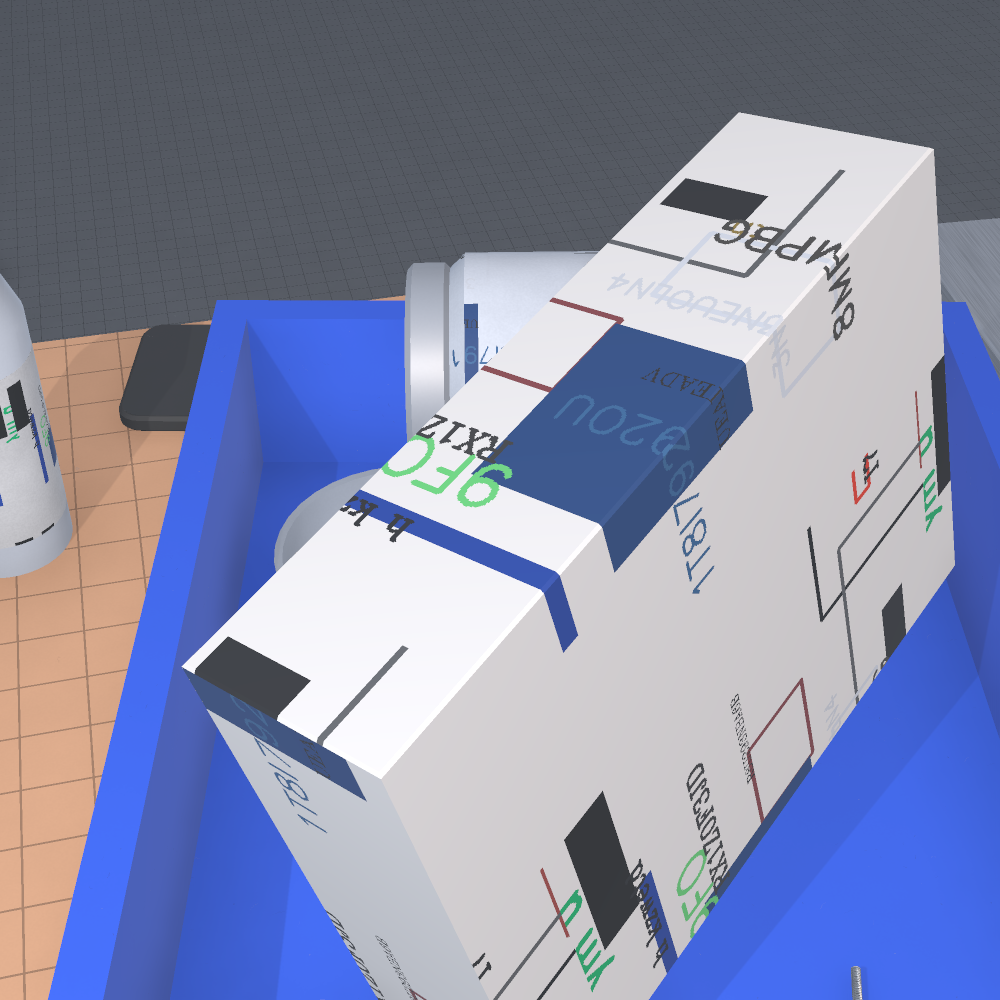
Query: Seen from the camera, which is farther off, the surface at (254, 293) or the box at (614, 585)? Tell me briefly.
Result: The surface at (254, 293), by depth.
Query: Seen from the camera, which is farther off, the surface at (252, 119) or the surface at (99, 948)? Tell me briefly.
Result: The surface at (252, 119), by depth.
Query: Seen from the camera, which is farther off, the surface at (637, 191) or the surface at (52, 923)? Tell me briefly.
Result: The surface at (637, 191), by depth.
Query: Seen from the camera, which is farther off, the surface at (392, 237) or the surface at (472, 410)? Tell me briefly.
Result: The surface at (392, 237), by depth.
